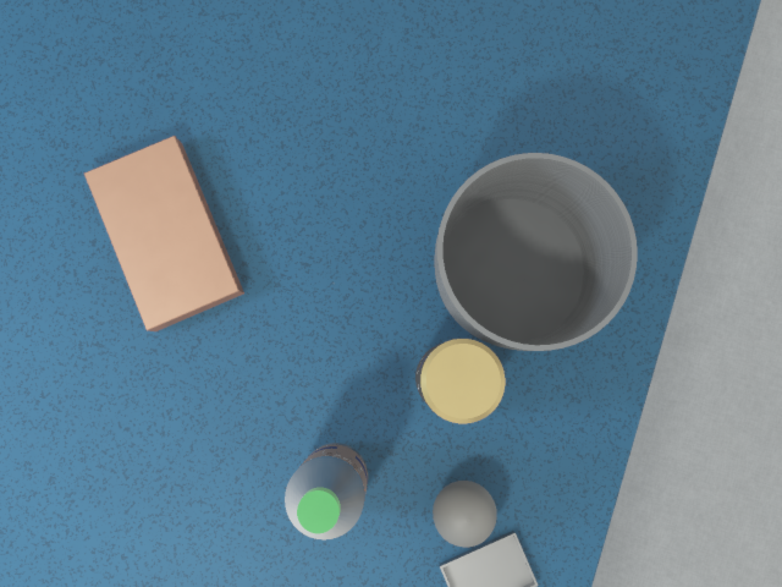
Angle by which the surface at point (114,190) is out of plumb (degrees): 90
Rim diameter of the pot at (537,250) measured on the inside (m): 0.15
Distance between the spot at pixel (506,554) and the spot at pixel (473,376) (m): 0.21
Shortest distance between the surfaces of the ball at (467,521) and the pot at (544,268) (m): 0.12
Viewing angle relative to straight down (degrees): 6
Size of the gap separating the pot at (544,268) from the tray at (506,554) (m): 0.17
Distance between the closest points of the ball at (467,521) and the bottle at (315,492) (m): 0.06
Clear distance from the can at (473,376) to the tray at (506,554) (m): 0.12
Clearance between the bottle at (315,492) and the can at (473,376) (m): 0.08
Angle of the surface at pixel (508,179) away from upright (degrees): 3
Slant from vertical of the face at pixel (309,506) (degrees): 90
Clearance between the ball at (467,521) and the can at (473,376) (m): 0.06
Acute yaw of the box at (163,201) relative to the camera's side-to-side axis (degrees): 66
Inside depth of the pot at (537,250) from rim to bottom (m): 0.12
